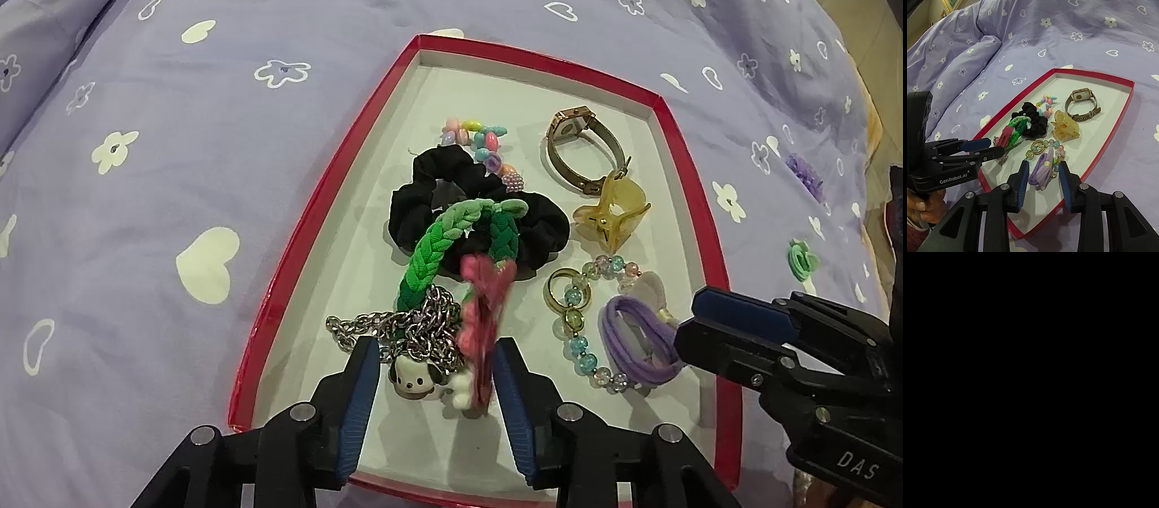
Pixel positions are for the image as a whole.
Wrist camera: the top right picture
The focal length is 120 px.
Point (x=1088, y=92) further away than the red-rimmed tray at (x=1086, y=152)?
Yes.

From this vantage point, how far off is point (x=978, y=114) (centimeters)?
It's roughly 32.7 centimeters from the lens.

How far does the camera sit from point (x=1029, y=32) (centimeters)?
39.9 centimeters or so.

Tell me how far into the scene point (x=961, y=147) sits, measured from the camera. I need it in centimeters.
Close to 17.5 centimeters.

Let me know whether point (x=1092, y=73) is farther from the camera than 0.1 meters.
Yes.

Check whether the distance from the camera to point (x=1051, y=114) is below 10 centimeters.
No.

